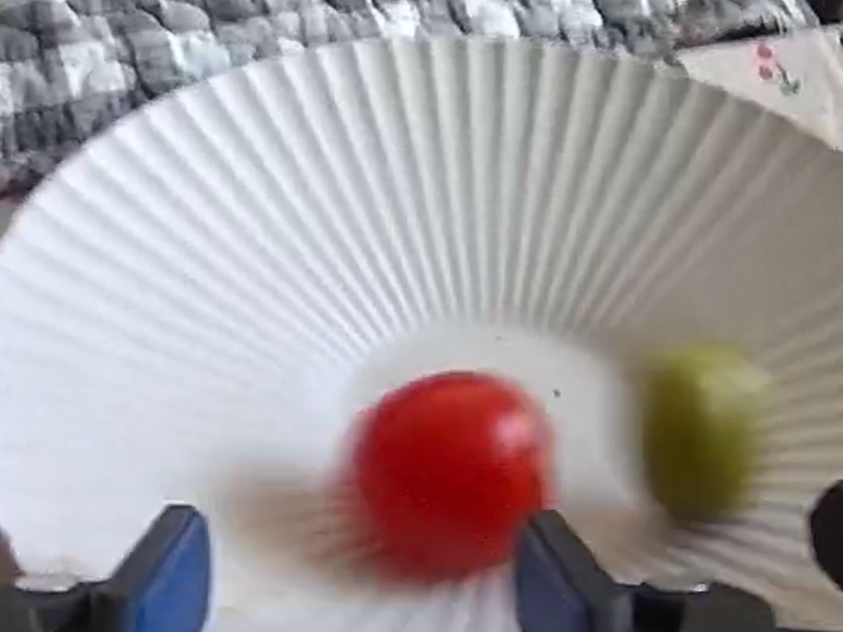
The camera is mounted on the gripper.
Can you tell me whether the green tomato or the white ribbed bowl is closer to the camera?

the green tomato

How long is the green tomato physically in mm? No need to be exact.

approx. 35 mm

